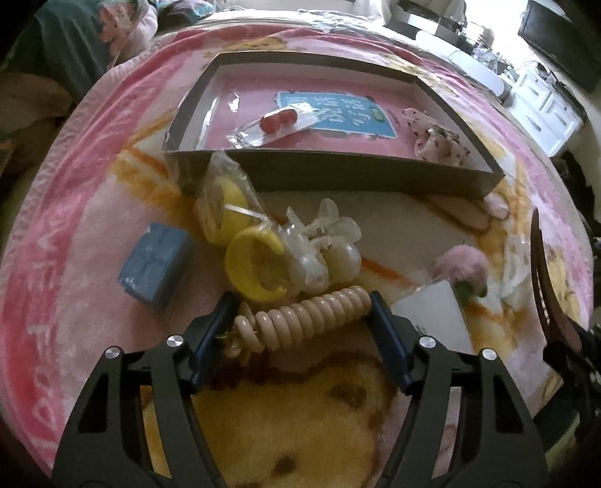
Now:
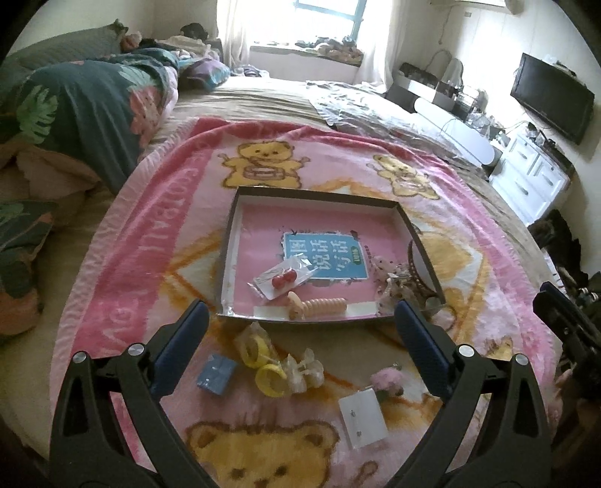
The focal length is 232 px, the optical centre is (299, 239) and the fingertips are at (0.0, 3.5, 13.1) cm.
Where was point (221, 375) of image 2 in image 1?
[158, 261]
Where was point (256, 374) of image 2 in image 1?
[226, 254]
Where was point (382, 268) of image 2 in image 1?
[415, 122]
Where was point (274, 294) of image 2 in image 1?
[264, 140]
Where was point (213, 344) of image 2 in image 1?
[164, 221]
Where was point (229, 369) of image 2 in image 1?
[174, 248]
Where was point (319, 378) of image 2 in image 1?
[352, 258]
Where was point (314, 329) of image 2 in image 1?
[331, 184]
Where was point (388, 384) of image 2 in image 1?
[472, 269]
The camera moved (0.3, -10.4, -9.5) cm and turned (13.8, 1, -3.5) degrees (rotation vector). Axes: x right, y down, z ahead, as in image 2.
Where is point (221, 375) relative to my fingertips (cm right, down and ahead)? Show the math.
Match in image 1: (158, 261)
Lens distortion: significant, but it mostly cancels in the depth
With the camera's turn undone = (158, 261) rotated by (-13.8, -1, 3.5) degrees = (142, 311)
Shift in x = 142 − 221 = -79 px
Pixels from centre = 142 − 299 = -157 px
Depth = (focal length × move right − pixels from centre × move ahead) ÷ shift = (232 × 0.3 − (-157) × (-9.5)) ÷ (-79) = (69.6 − 1491.5) ÷ (-79) = -1421.9 ÷ (-79) = 18.0 cm
Right of the camera ≈ -7.3 cm
Down from the camera ≈ 12.8 cm
From the fingertips = (right, down, depth) − fingertips = (-7.3, 12.8, 18.0) − (0.0, 3.5, 13.1) = (-7.3, 9.3, 4.9) cm
Between the fingers? no
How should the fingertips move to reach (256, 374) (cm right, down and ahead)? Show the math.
Match in image 1: (226, 254)
Lens distortion: too large to triangulate
Depth by eye ≈ 20.0 cm
Right of the camera ≈ -4.3 cm
Down from the camera ≈ 13.5 cm
From the fingertips = (right, down, depth) − fingertips = (-4.3, 13.5, 20.0) − (0.0, 3.5, 13.1) = (-4.3, 10.0, 6.9) cm
Between the fingers? no
